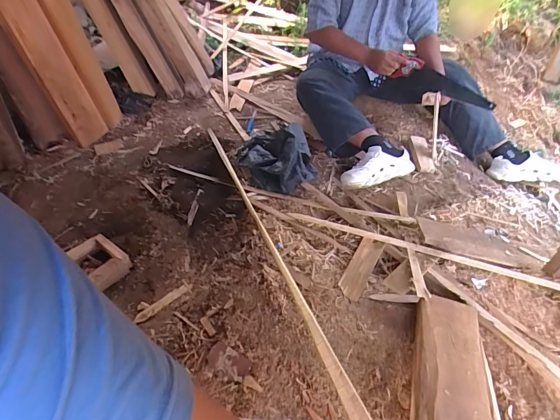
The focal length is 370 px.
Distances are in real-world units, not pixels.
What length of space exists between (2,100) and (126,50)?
25.07 inches

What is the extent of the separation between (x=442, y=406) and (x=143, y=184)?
978 mm

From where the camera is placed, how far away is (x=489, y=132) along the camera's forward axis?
1.353 metres

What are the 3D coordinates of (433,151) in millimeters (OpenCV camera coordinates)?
(570, -217, 1358)

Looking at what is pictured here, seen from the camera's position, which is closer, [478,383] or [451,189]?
[478,383]

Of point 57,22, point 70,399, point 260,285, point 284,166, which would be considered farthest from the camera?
point 57,22

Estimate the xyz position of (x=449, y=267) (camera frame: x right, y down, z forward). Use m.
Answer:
(0.430, 0.146, 0.926)

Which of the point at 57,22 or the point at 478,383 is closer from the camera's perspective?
the point at 478,383

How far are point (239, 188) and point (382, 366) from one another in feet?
2.065

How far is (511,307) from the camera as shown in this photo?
0.856 metres

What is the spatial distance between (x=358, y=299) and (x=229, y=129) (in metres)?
0.904

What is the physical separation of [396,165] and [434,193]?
0.511 ft

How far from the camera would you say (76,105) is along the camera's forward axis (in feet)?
4.302

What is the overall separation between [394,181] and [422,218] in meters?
0.196

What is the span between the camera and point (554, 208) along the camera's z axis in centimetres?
138.1

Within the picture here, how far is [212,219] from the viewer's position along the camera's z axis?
104.1 cm

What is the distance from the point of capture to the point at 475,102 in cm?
129.3

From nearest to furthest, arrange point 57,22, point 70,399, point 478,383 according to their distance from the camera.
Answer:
point 70,399 → point 478,383 → point 57,22

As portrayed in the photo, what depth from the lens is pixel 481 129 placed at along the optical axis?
1364 millimetres

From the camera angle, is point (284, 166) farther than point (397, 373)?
Yes

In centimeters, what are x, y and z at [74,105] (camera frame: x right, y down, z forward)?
(-73.4, -37.3, 130.9)

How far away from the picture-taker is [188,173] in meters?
1.219

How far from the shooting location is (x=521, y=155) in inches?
53.17
